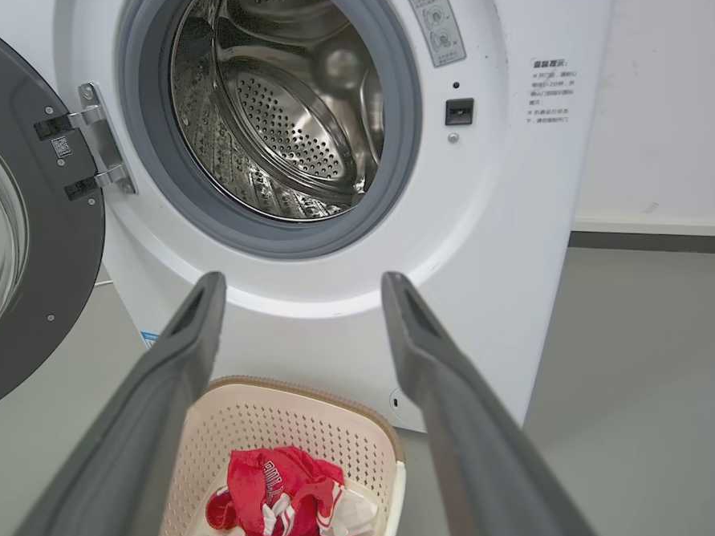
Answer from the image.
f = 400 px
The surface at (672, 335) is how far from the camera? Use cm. Roughly 78.7 cm.
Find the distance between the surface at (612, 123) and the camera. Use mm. Roughly 862 mm from the viewpoint.
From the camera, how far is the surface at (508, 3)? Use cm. The depth is 29.6 cm.
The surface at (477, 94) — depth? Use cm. Roughly 35.1 cm.
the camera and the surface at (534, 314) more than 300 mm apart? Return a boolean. true
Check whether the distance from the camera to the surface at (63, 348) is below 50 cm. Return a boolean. false
